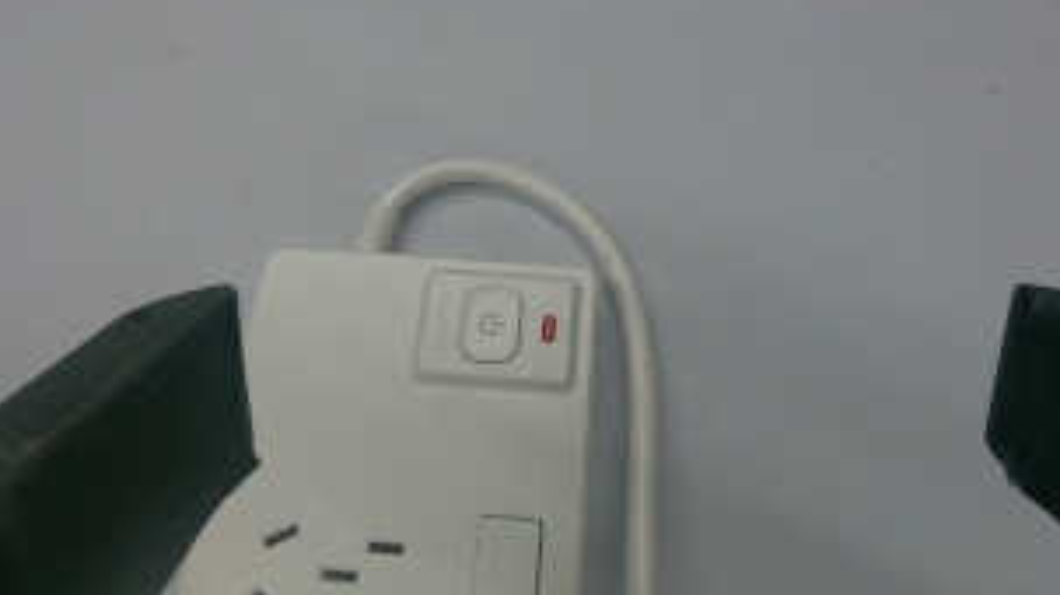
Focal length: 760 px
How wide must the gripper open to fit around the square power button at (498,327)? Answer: 3.7 centimeters
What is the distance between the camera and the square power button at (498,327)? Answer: 18.1 centimeters
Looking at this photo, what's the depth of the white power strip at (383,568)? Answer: 16.1 centimeters
